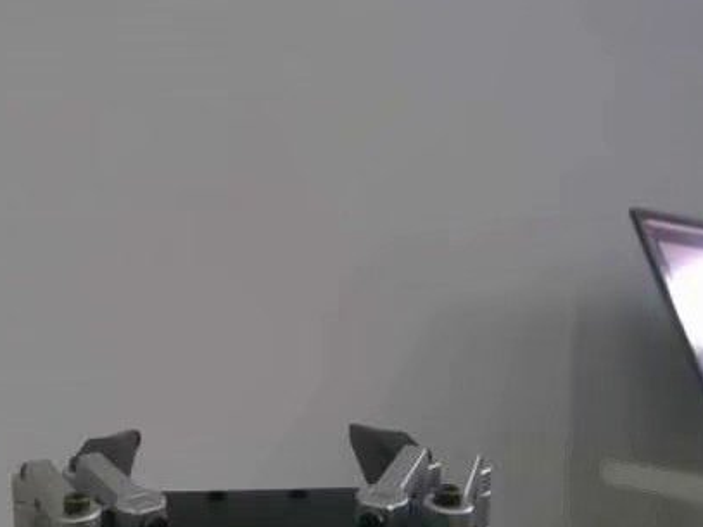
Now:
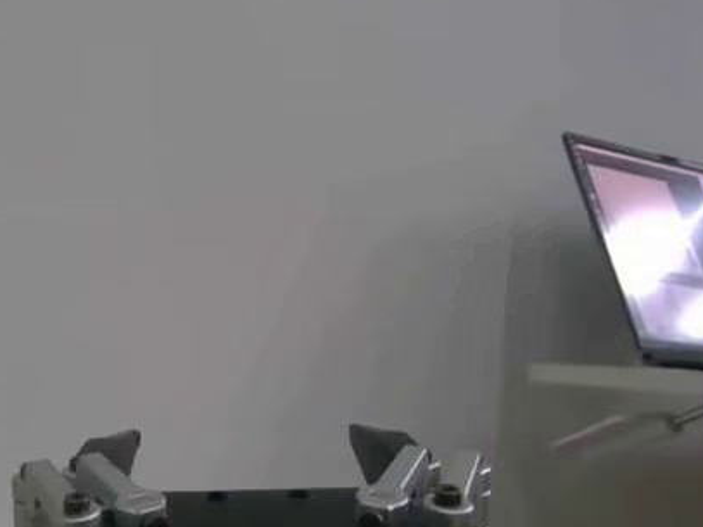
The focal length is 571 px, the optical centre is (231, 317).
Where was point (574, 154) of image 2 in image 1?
[643, 230]
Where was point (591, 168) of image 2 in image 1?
[663, 245]
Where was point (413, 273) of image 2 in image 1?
[469, 358]
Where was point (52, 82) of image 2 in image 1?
[97, 174]
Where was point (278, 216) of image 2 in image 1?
[324, 302]
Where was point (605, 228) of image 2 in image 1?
[683, 313]
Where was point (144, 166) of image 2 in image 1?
[186, 254]
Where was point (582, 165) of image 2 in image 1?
[653, 241]
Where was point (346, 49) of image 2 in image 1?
[393, 129]
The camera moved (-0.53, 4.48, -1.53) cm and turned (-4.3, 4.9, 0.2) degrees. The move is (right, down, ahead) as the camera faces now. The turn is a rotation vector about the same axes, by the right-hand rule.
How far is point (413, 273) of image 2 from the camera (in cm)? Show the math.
Match in image 1: (469, 358)
Lens distortion: small
Corrected for the turn = (469, 358) rotated by (4.3, -4.9, -0.2) degrees = (413, 314)
Disparity in y = 314 - 273 = 41 px
Pixels from centre = 314 - 317 = -3 px
Depth = (focal length * move down - pixels from centre * move ahead) / disparity = (571 * 4.48 - (-3) * (-1.53)) / 41 = (2558.08 - 4.59) / 41 = 2553.49 / 41 = 62.3 cm
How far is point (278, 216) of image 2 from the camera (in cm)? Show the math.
Match in image 1: (324, 302)
Lens distortion: small
Corrected for the turn = (324, 302) rotated by (4.3, -4.9, -0.2) degrees = (275, 259)
Disparity in y = 259 - 216 = 43 px
Pixels from centre = 259 - 317 = -58 px
Depth = (focal length * move down - pixels from centre * move ahead) / disparity = (571 * 4.48 - (-58) * (-1.53)) / 43 = (2558.08 - 88.74) / 43 = 2469.34 / 43 = 57.4 cm
